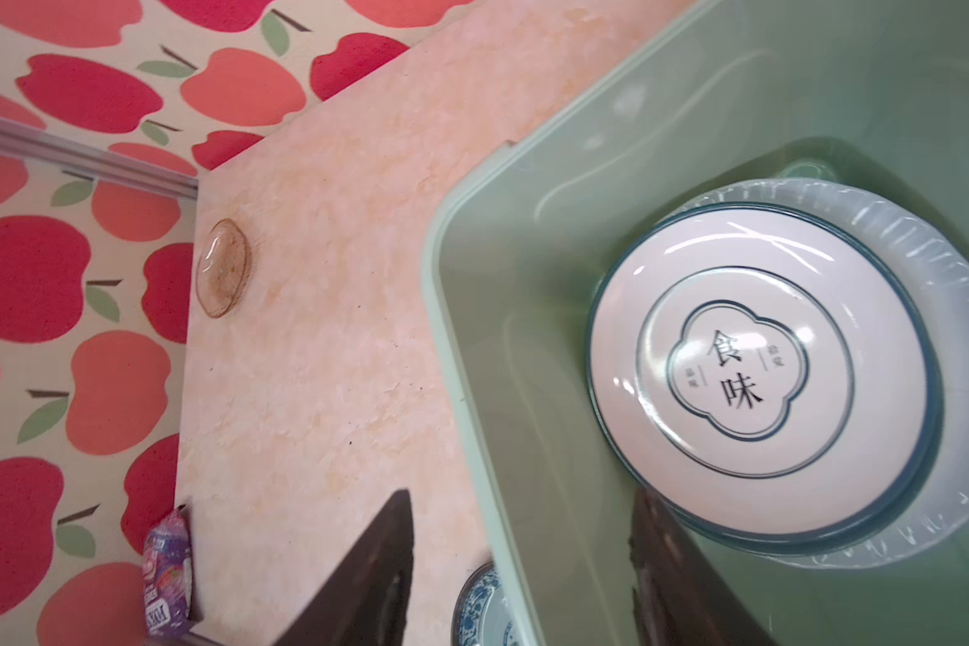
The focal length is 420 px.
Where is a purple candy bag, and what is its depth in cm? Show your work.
Position in the image: (170, 581)
Edges: (142, 574), (192, 571)
Span in pixels = sqrt((192 - 142)**2 + (574 - 571)**2) = 50 px
Real span ~ 7.7 cm
Distance from the camera = focal length * real span / span in pixels = 420 * 7.7 / 50 = 64.7 cm
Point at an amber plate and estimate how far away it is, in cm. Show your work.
Position in the image: (223, 269)
Edges: (206, 312), (240, 228)
Span in pixels = sqrt((240 - 206)**2 + (312 - 228)**2) = 91 px
Real span ~ 14.9 cm
Distance from the camera = focal length * real span / span in pixels = 420 * 14.9 / 91 = 68.8 cm
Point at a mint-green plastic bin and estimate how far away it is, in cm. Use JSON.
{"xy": [454, 305], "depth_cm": 20.7}
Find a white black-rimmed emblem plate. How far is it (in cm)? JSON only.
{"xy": [750, 370], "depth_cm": 24.2}
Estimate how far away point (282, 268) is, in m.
0.609
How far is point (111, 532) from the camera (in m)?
0.664
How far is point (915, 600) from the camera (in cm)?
24.4
